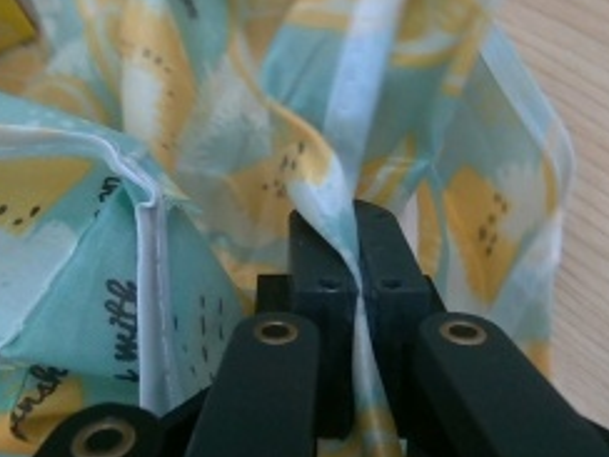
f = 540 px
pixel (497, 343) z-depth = 7 centimeters
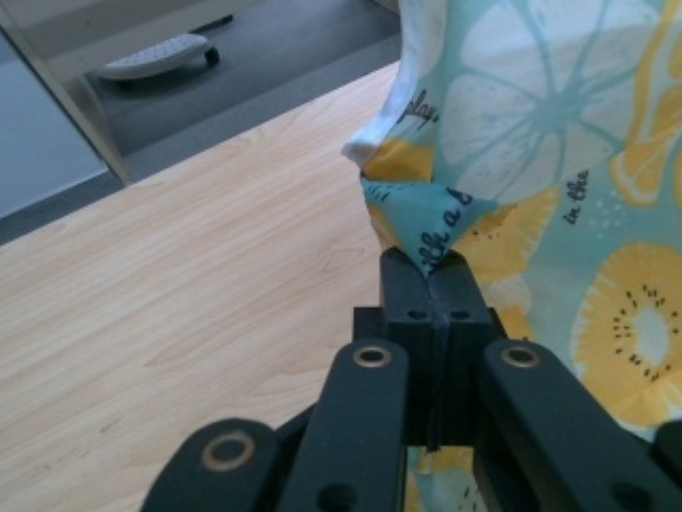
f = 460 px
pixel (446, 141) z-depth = 11 centimeters
